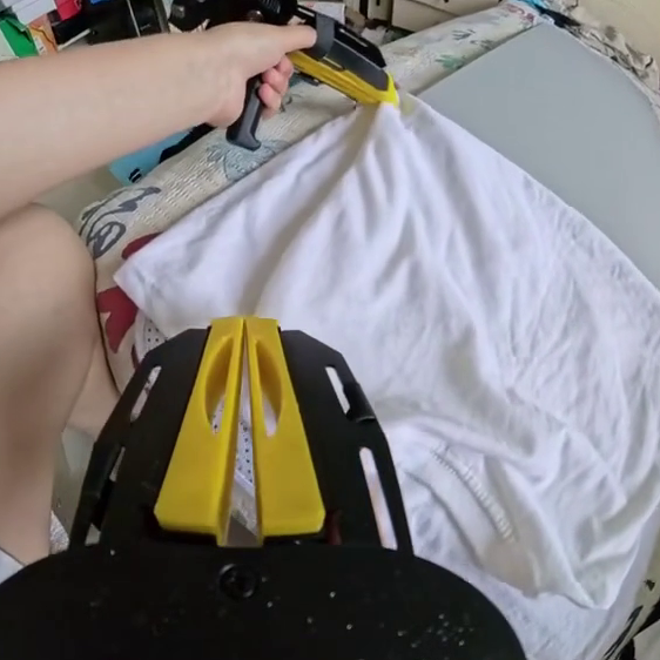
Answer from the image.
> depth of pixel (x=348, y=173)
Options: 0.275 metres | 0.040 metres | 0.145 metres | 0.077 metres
0.275 metres
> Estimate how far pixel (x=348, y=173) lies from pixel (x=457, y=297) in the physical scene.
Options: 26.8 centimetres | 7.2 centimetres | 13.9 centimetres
13.9 centimetres
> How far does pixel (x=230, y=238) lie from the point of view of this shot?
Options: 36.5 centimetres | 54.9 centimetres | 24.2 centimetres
24.2 centimetres
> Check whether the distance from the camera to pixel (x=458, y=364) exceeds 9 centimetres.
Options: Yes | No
Yes
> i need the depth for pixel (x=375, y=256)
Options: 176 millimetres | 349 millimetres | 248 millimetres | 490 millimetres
248 millimetres
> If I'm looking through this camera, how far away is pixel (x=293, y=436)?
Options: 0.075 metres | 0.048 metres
0.075 metres
